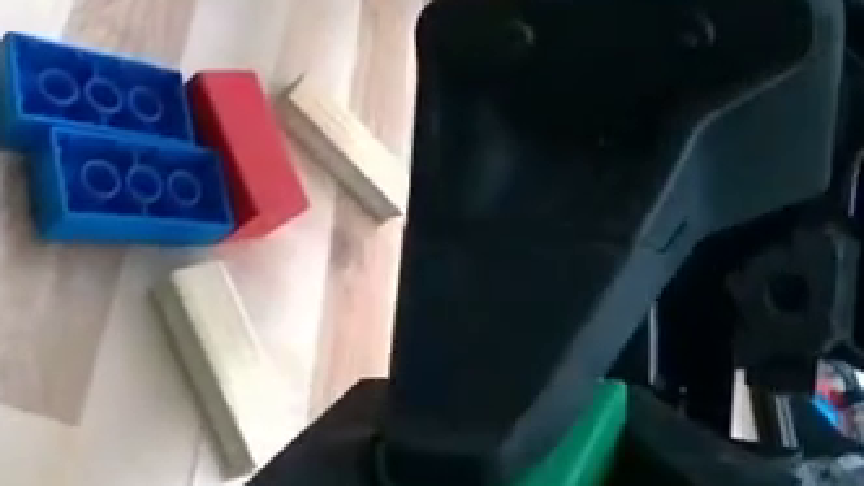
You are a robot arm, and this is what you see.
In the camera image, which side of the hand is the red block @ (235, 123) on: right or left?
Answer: Left
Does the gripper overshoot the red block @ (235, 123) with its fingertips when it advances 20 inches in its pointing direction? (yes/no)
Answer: Yes
